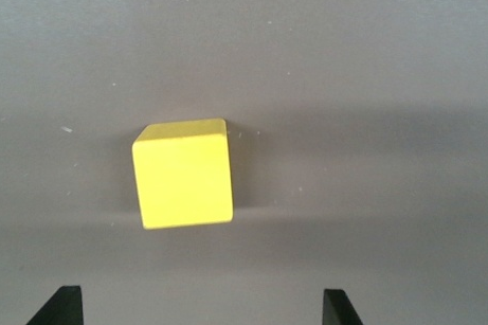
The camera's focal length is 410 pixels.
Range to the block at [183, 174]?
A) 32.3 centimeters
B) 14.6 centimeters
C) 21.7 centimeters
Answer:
C)
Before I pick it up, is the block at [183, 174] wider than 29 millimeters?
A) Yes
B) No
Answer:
A)
